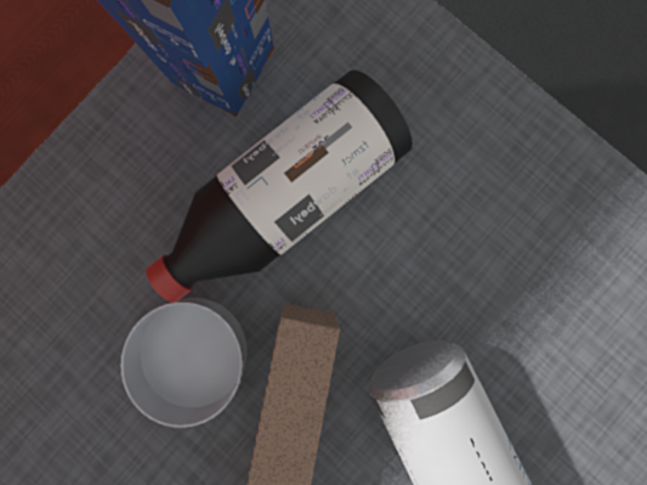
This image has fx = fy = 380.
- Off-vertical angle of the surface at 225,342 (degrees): 90
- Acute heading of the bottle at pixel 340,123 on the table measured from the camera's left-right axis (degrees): 39
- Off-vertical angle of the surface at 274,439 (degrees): 90
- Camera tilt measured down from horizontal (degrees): 88
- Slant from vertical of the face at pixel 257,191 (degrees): 85
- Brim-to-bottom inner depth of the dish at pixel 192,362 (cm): 2.4
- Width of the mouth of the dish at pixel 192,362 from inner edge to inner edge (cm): 7.9
